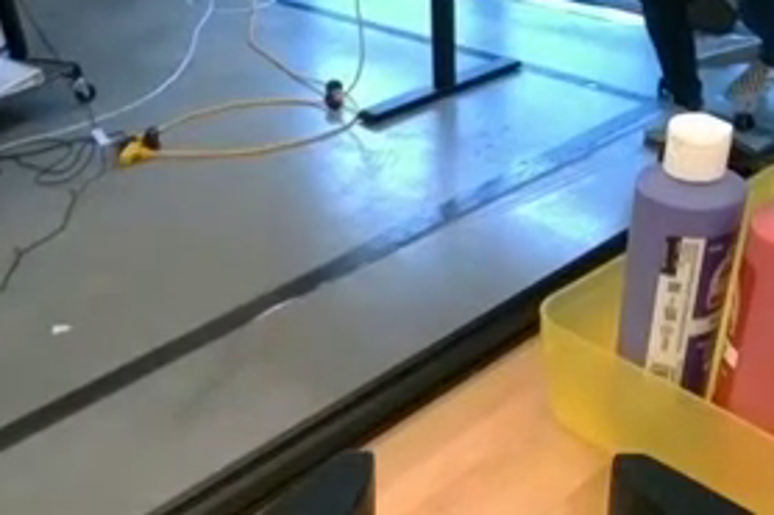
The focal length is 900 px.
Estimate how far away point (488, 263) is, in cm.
226.6
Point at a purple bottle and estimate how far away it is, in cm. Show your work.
Location: (686, 190)
Edge pixels: (629, 242), (731, 259)
Size in the image = √((731 − 629)² + (259 − 242)²) = 103 px
True size ≈ 4.5 cm
Depth = focal length × true size ÷ size in the image = 900 × 4.5 ÷ 103 = 39.3 cm
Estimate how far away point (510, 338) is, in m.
0.54
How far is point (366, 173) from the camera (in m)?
2.70
